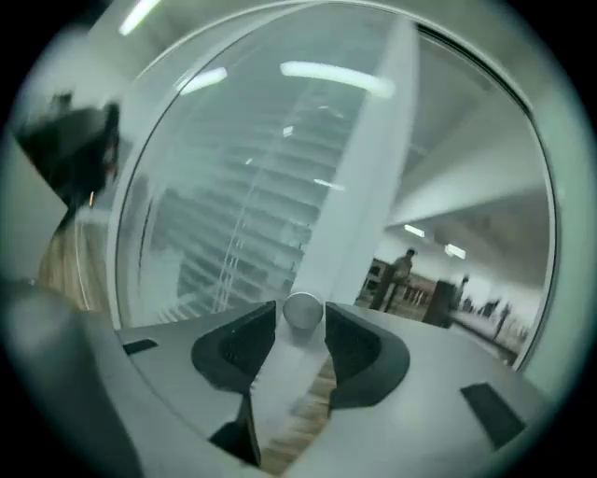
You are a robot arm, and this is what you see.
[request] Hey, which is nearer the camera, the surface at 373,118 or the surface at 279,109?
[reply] The surface at 373,118.
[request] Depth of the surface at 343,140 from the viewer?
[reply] 138 millimeters.
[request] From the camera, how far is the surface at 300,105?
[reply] 151 millimeters.
